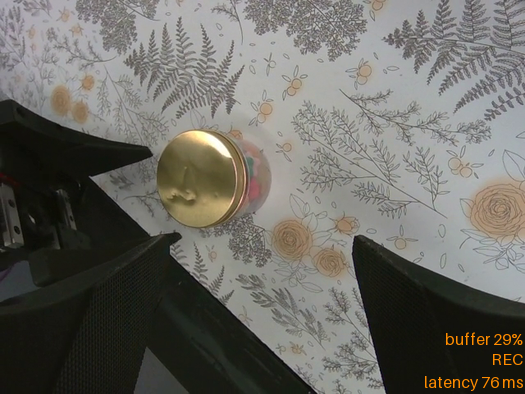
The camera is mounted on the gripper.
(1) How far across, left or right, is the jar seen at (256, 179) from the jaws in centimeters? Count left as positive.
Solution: 0.5
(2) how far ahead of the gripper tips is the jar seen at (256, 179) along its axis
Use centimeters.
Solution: 11.3
